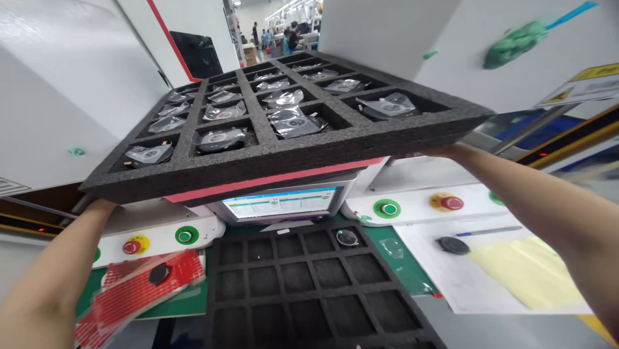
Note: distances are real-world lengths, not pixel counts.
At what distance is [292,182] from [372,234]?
12.36 inches

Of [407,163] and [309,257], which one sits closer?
[309,257]

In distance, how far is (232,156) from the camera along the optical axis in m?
0.109

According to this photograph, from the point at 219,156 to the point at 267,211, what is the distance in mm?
287

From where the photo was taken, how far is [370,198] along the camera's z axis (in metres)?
0.445

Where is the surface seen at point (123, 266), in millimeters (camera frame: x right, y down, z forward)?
(-435, 296, 287)

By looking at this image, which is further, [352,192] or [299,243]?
[352,192]

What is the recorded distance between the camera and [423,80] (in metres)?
0.193

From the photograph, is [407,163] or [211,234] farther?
[407,163]

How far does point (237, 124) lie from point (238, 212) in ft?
0.920

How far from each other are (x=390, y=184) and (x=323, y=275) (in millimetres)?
310

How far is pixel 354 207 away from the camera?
0.437 meters

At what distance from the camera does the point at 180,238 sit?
1.073 feet

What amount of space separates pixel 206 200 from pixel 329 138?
0.217 metres

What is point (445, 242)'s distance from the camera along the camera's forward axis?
46.5cm

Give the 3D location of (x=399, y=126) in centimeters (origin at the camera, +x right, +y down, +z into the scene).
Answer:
(6.0, -4.5, 13.9)

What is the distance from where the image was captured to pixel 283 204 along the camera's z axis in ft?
1.143

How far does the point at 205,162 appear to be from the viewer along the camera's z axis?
4.09 inches

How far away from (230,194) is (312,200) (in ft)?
0.593

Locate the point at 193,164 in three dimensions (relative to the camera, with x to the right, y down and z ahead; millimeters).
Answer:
(-84, -10, 102)

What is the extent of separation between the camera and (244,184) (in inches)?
8.60
